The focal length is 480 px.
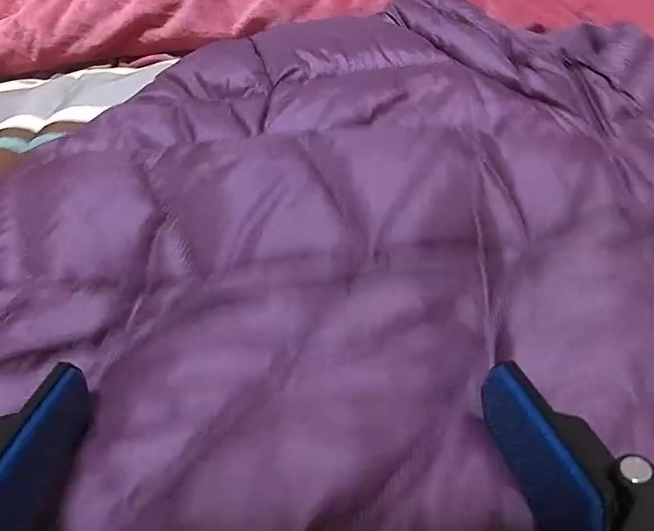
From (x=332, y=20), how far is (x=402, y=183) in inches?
4.57

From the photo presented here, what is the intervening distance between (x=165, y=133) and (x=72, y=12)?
297 millimetres

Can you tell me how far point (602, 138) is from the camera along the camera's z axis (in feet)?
0.605

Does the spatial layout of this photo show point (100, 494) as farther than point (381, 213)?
No

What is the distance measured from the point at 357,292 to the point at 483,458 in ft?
0.183

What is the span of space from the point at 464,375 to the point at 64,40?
1.354 ft

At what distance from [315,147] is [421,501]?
11.7 cm

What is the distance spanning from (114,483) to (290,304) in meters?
0.065

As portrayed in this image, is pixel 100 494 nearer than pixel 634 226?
Yes

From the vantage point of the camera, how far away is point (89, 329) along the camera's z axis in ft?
0.395

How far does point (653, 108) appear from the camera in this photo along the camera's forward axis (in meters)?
0.200

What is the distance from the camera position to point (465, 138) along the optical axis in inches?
6.73

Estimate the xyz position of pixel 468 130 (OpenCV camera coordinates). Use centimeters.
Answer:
(5.5, -5.1, 17.4)

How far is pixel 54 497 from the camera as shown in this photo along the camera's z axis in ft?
0.299

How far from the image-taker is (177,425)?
106 millimetres

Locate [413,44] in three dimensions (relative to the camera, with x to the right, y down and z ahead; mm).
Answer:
(43, -104, 207)

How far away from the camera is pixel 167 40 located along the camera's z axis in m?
0.345

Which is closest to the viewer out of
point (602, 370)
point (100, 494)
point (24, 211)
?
point (100, 494)

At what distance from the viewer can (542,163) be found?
164 mm

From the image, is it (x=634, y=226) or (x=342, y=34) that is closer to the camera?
(x=634, y=226)

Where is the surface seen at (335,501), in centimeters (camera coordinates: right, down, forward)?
(0.3, 5.3, 9.8)

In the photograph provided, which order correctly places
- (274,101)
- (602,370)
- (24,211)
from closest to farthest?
(602,370), (24,211), (274,101)

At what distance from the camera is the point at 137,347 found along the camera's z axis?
11.9 cm
